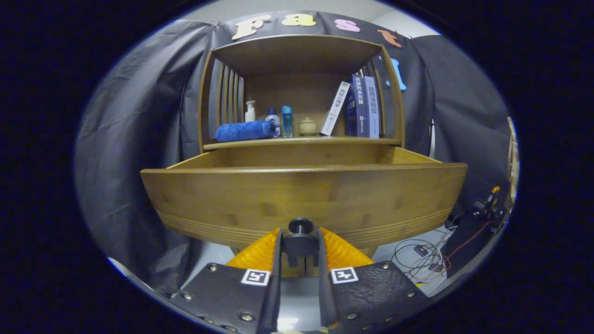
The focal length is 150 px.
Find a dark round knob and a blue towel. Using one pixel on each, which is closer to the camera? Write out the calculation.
Dark round knob: pixel (300, 225), depth ≈ 15.5 cm
Blue towel: pixel (261, 129), depth ≈ 39.3 cm
Depths: 15.5 < 39.3
Closer: dark round knob
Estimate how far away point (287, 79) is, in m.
0.592
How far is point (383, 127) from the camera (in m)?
0.421
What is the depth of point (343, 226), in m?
0.165
